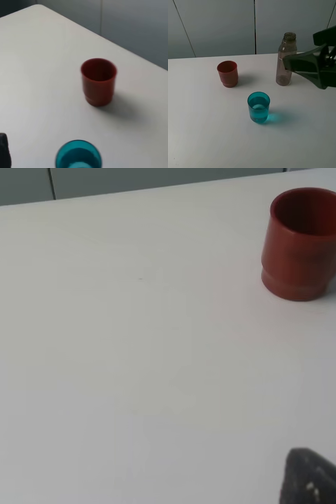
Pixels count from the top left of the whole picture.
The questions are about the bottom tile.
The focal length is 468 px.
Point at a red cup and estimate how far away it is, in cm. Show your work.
Location: (307, 241)
Edges: (297, 301), (317, 188)
Size in the image = √((317 − 297)² + (301 − 188)²) = 115 px
Real size ≈ 11.2 cm
Depth = focal length × real size / size in the image = 468 × 11.2 / 115 = 45.6 cm
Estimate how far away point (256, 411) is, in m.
0.419
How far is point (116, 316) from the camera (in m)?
0.502
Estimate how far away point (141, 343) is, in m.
0.476
